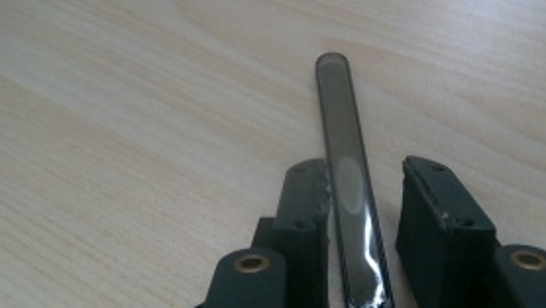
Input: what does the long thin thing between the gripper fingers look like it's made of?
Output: shiny metal, by the look of it
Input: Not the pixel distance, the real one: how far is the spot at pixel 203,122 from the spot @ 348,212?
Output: Best guess: 0.065 meters.
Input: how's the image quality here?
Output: a bit soft and grainy
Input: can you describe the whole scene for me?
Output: a black gripper with two fingers reaches in from the bottom of the view over a light surface with a wood-grain pattern. a long, slim, shiny grey object with a rounded end lies between the open fingers. the rest of the surface in view is empty.
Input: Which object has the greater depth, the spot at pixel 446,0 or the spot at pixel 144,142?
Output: The spot at pixel 446,0.
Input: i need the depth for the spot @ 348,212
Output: It's roughly 0.093 meters from the lens.
